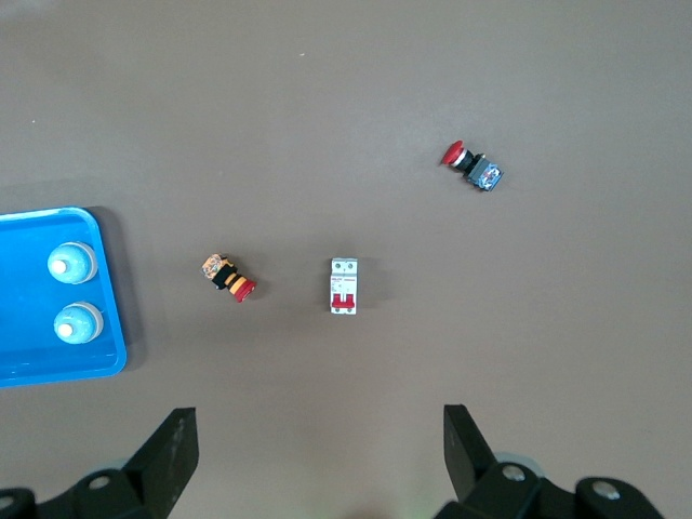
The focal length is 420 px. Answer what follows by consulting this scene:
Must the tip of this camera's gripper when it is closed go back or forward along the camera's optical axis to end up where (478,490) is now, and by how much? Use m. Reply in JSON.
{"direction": "back", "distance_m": 0.065}

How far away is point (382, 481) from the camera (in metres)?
0.70

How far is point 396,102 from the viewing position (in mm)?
584

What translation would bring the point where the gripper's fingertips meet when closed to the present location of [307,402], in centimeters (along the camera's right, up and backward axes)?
(-5.5, -16.9, -51.0)

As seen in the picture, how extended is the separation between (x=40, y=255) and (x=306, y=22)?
0.53 m

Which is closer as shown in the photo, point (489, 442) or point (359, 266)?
point (359, 266)

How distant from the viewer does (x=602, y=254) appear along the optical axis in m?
0.61

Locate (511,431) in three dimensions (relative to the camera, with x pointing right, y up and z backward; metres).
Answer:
(0.265, -0.276, -0.672)

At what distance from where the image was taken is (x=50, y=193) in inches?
24.52

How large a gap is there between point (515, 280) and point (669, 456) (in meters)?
0.40

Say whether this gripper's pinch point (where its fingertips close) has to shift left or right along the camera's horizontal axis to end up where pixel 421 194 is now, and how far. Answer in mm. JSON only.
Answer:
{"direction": "right", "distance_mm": 116}

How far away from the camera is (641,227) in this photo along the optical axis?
0.60 m

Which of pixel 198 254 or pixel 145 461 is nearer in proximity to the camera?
pixel 145 461

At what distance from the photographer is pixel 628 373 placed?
0.65 meters

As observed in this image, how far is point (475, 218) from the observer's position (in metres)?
0.61

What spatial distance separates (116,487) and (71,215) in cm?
61.7

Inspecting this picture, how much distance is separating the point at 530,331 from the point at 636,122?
13.03 inches

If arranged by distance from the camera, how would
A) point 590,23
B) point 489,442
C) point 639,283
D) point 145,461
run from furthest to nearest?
point 489,442, point 639,283, point 590,23, point 145,461

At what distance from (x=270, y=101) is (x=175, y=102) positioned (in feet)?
0.45

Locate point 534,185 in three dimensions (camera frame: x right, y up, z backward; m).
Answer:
(0.268, 0.109, -0.599)

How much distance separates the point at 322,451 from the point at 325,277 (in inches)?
11.67

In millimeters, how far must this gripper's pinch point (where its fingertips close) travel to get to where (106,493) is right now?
80

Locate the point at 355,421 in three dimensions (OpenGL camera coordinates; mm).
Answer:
(11, -260, -678)

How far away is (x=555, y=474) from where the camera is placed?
68.4 centimetres

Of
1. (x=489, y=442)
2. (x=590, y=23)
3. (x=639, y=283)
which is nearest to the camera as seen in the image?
(x=590, y=23)

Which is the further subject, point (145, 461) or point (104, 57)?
point (104, 57)

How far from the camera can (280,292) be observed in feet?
2.10
